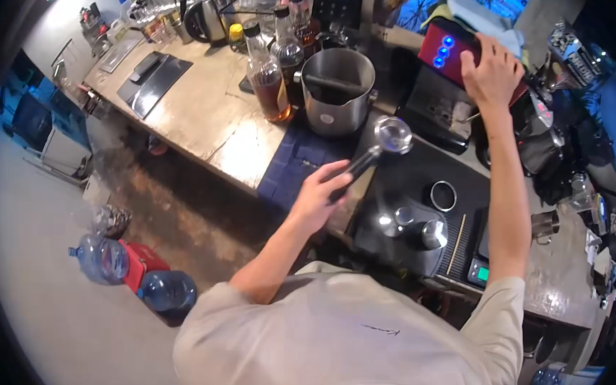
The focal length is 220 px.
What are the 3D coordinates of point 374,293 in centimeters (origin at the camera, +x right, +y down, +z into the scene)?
(11.8, 18.5, 35.7)

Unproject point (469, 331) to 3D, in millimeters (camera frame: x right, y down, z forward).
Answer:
(217, 195, 195)

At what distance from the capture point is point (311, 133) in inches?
20.38

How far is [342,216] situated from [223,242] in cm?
125.2

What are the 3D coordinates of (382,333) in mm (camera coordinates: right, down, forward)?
(85, 169, 212)

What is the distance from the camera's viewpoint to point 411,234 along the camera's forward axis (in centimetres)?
43.1

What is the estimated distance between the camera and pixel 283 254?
14.58 inches

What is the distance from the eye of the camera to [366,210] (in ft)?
1.506

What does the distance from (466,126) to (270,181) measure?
0.514m

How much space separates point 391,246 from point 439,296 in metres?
1.050

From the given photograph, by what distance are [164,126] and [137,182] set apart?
64.85 inches

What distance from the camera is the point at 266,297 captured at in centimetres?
38.4

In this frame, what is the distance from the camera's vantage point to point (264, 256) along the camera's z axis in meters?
0.378

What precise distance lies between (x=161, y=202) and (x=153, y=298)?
0.834 m

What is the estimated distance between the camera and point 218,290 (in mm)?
346

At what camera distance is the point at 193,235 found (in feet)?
4.898

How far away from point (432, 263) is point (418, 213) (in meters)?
0.119

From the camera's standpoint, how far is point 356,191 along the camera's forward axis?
486 millimetres
